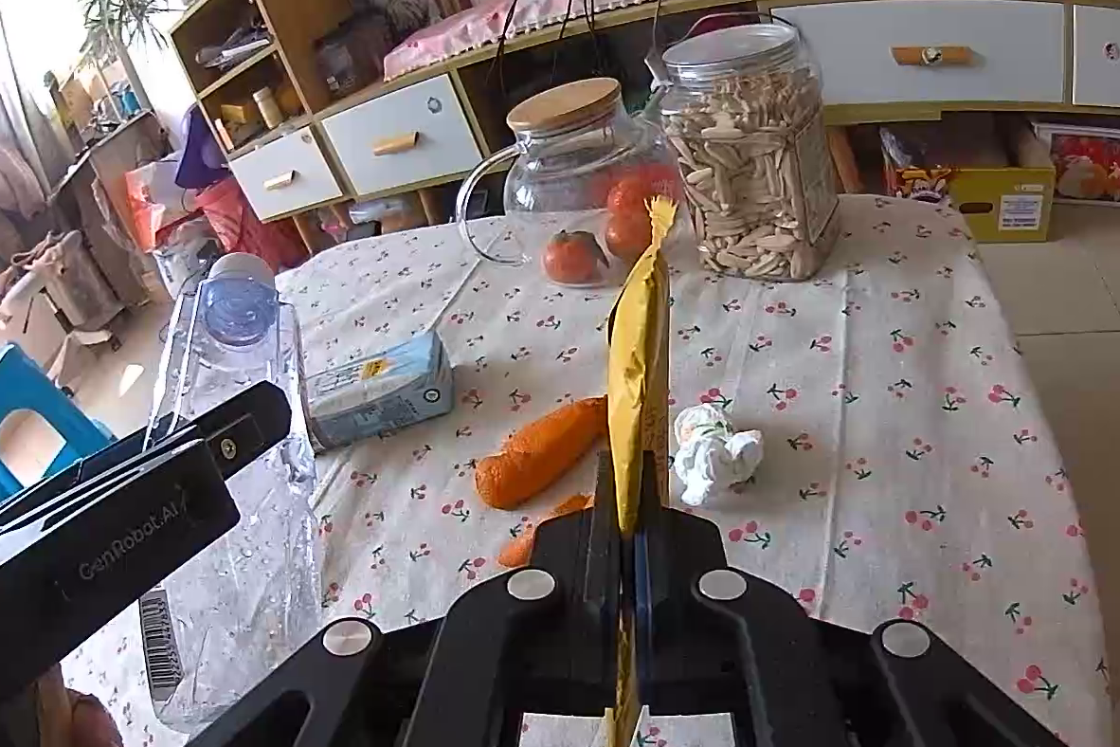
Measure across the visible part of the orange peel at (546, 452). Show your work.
True span ≈ 3.4 cm
Edge pixels: (524, 425), (564, 475)
Span in the image = √((564 - 524)² + (475 - 425)²) = 64 px
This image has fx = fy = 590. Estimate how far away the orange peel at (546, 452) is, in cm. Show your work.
Distance from the camera = focal length × true span / span in the image = 590 × 3.4 / 64 = 31.3 cm
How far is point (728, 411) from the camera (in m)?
0.302
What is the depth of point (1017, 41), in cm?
65.4
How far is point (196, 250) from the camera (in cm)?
161.8
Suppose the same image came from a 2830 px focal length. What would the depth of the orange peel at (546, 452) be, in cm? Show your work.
Distance from the camera = focal length × true span / span in the image = 2830 × 3.4 / 64 = 150.3 cm
